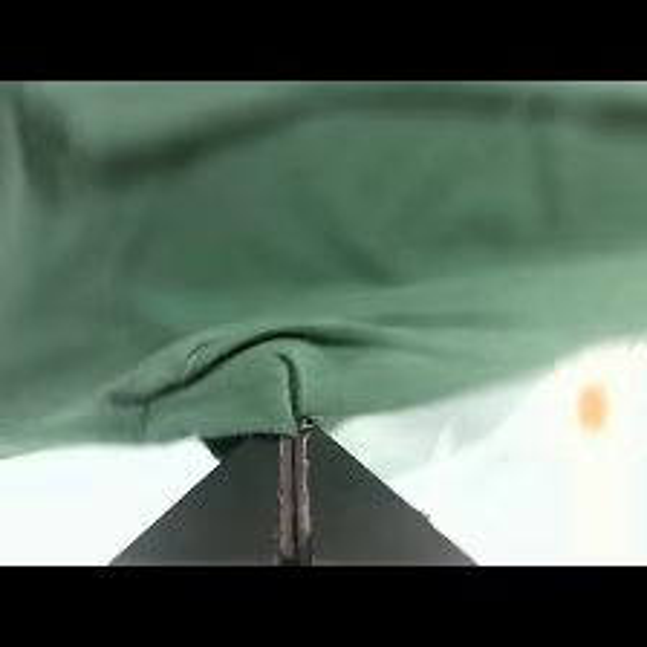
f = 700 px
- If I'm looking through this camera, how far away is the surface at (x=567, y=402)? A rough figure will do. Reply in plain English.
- From where the picture was taken, the surface at (x=567, y=402) is about 46 centimeters away.
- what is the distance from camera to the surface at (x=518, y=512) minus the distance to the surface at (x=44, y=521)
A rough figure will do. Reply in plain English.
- The depth offset of the surface at (x=518, y=512) relative to the surface at (x=44, y=521) is 15 centimeters.
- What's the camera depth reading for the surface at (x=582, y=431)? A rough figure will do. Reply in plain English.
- The estimated depth of the surface at (x=582, y=431) from the camera is 47 centimeters.
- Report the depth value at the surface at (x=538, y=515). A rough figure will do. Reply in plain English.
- The camera is separated from the surface at (x=538, y=515) by 45 centimeters.
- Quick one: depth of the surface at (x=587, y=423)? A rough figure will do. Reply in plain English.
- The z-distance from the camera to the surface at (x=587, y=423) is 47 centimeters.
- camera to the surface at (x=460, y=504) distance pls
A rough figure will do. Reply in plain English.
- The depth of the surface at (x=460, y=504) is 42 centimeters.
